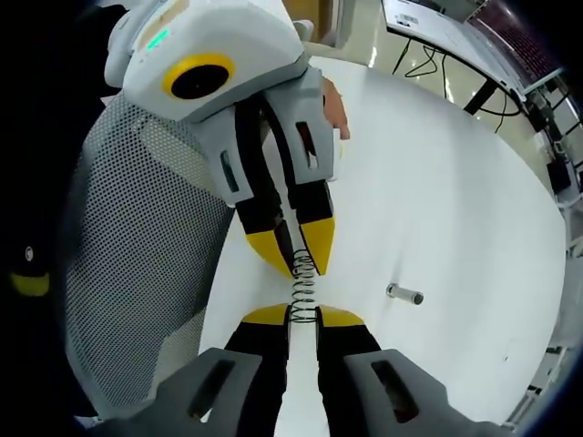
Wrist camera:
Distance of the point at <365, 289> from the lens?
Options: 10.8 centimetres | 19.3 centimetres
19.3 centimetres
Distance of the point at <174, 207> from the lens?
Options: 5.4 centimetres | 9.6 centimetres | 16.8 centimetres | 29.7 centimetres
16.8 centimetres
Distance of the point at <370, 105> from the lens?
Options: 16.7 centimetres | 24.3 centimetres | 35.3 centimetres | 51.2 centimetres
24.3 centimetres
Distance of the point at <235, 110> from the lens?
Options: 9.4 centimetres | 5.8 centimetres
9.4 centimetres
Distance of the point at <221, 336> from the lens?
Options: 39.7 centimetres | 83.5 centimetres | 9.0 centimetres | 18.9 centimetres
18.9 centimetres
